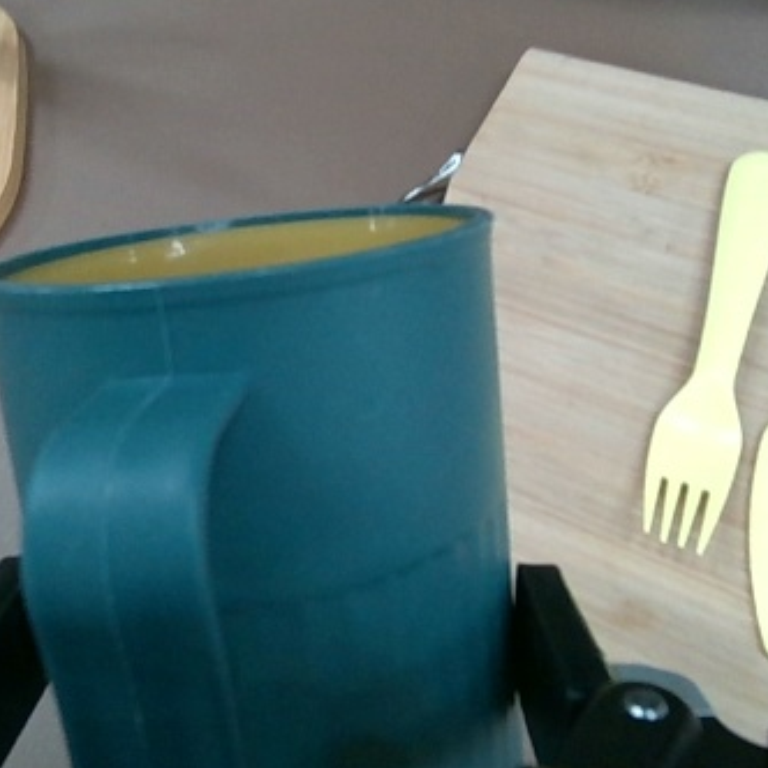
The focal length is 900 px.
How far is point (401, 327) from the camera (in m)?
0.112
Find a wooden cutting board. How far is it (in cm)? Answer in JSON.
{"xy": [595, 160], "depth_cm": 35.3}
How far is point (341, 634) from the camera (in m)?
0.113
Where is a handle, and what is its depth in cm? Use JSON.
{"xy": [116, 586], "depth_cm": 9.4}
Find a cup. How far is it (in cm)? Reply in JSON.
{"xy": [250, 408], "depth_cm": 10.6}
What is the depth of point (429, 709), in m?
0.122
